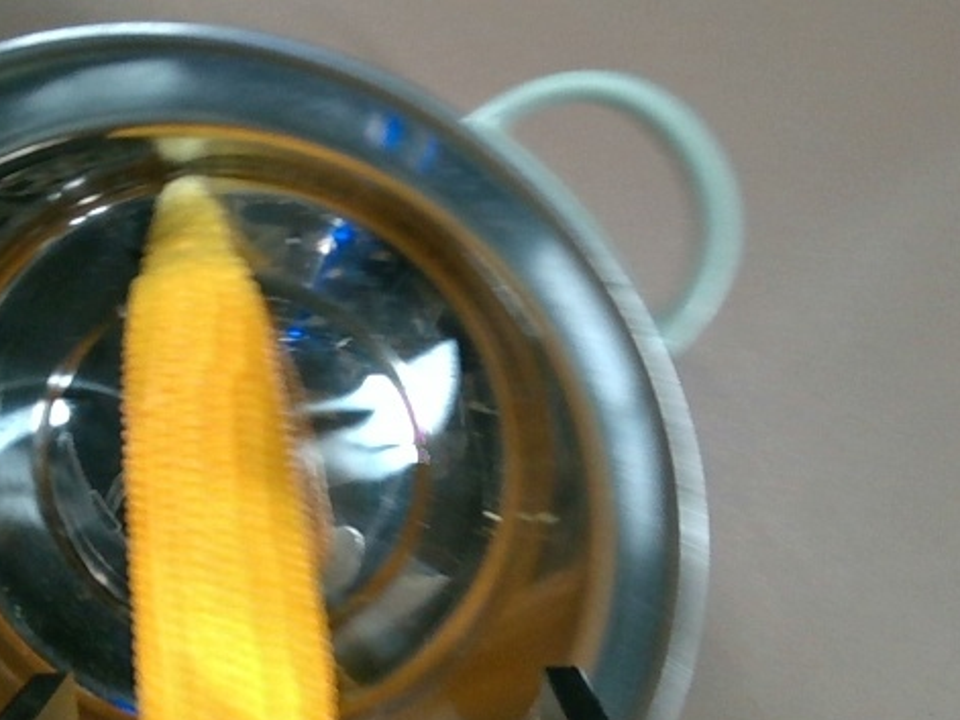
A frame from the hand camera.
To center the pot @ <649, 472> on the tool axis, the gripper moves 7.7cm to the right and 3.9cm up.
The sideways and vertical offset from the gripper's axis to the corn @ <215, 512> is 2.9cm to the left and 2.1cm up.
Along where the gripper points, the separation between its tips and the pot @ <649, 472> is 2.3cm.
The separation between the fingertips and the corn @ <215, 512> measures 6.5cm.
